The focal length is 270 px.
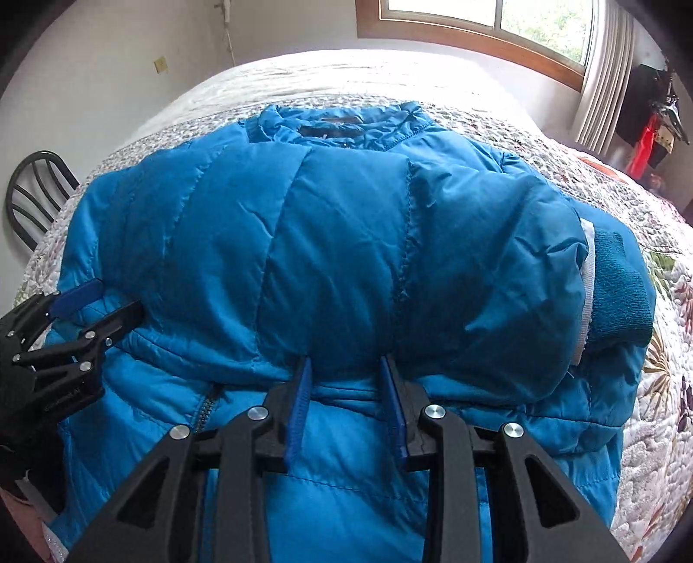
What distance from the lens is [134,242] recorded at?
128mm

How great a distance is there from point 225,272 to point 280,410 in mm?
71

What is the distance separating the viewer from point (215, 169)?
0.428 ft

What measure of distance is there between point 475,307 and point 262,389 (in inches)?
4.02

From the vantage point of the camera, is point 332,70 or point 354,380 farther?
point 332,70

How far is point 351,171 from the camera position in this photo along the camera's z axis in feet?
0.416

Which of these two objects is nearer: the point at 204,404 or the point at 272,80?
the point at 204,404

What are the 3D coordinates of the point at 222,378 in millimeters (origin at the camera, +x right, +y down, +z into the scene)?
(-59, 39, 112)

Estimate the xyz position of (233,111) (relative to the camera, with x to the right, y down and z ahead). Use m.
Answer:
(-0.184, -0.302, 0.329)

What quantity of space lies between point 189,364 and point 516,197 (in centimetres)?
18.1

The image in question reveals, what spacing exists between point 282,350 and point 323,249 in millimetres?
49

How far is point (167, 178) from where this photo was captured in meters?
0.132

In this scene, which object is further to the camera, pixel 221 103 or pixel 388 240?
pixel 221 103

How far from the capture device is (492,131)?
23.8cm

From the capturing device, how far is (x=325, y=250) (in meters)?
0.115

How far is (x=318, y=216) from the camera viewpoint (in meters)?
0.118

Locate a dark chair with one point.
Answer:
(35, 195)

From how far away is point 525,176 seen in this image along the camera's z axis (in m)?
0.111

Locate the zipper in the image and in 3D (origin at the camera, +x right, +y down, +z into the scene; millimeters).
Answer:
(204, 412), at (-67, 55, 105)
